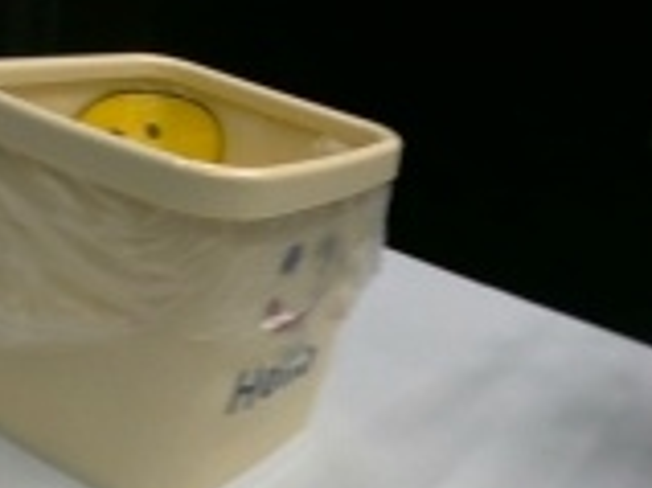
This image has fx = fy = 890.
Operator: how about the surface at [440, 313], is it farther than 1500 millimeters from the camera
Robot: No
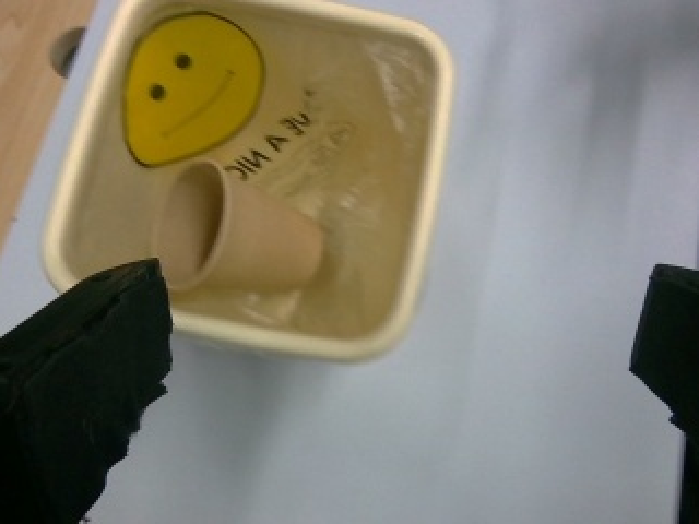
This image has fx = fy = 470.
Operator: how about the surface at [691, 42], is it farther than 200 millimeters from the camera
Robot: Yes
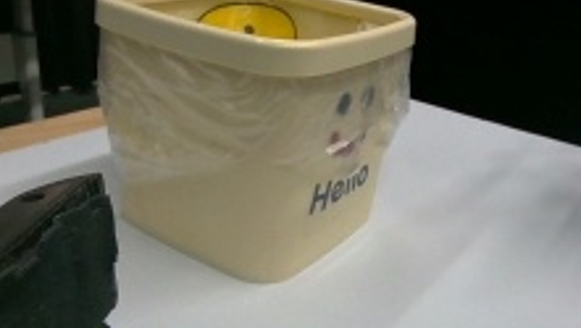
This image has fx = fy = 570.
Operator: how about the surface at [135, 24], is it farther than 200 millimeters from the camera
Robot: Yes
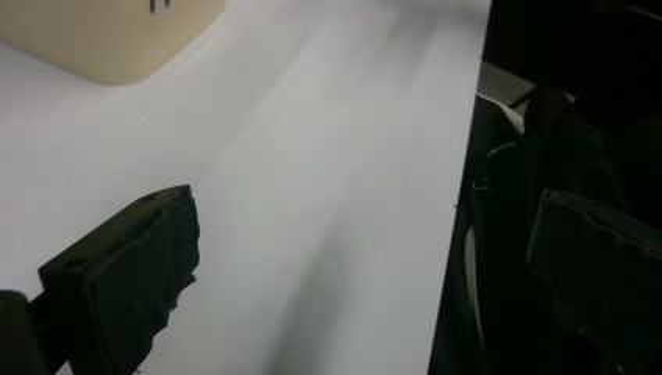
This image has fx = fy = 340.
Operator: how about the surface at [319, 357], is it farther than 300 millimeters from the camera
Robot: No
